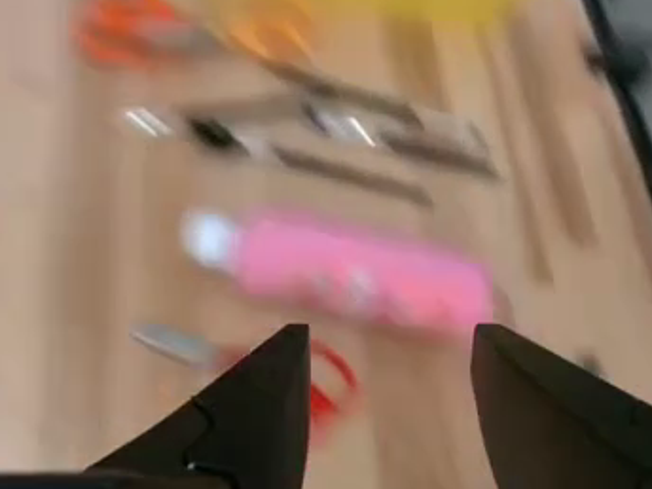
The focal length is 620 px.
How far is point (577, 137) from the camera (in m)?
0.46
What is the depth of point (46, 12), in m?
0.40
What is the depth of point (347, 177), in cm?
39.8
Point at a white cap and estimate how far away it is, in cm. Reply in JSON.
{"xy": [209, 230], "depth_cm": 32.7}
